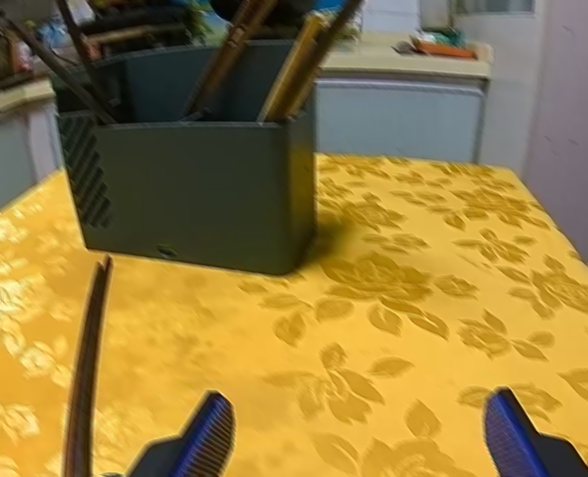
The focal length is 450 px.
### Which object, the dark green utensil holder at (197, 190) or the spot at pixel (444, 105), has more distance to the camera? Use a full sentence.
Of the dark green utensil holder at (197, 190) and the spot at pixel (444, 105), the more remote from the camera is the spot at pixel (444, 105).

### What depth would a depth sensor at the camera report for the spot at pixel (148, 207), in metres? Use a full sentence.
The distance from the camera to the spot at pixel (148, 207) comes out to 0.34 metres.

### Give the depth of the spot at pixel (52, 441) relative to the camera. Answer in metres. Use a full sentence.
From where the picture was taken, the spot at pixel (52, 441) is about 0.20 metres away.

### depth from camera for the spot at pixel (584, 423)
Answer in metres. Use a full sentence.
The distance between the lens and the spot at pixel (584, 423) is 0.18 metres.

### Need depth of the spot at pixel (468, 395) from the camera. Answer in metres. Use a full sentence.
The spot at pixel (468, 395) lies at roughly 0.21 metres from the camera.

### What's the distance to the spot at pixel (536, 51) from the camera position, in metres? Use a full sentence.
The distance from the camera to the spot at pixel (536, 51) is 0.63 metres.

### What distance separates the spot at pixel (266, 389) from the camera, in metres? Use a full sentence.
The spot at pixel (266, 389) sits 0.23 metres from the camera.

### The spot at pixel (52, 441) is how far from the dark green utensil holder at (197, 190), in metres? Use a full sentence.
The dark green utensil holder at (197, 190) and the spot at pixel (52, 441) sit about 0.19 metres from each other.

